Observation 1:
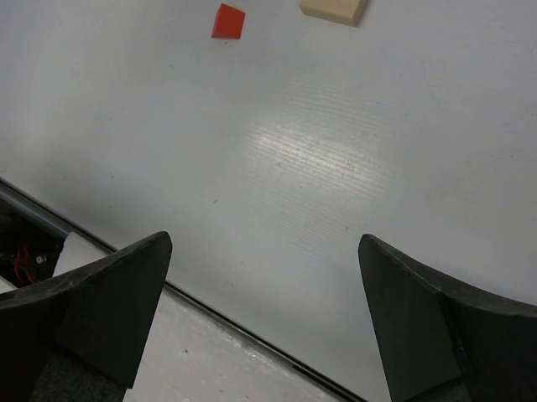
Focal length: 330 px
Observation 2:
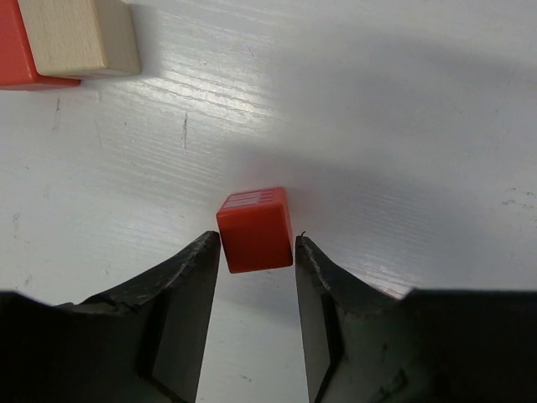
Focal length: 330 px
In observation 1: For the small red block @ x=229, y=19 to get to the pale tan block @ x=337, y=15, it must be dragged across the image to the right.
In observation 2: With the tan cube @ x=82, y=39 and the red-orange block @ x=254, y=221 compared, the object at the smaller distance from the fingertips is the red-orange block.
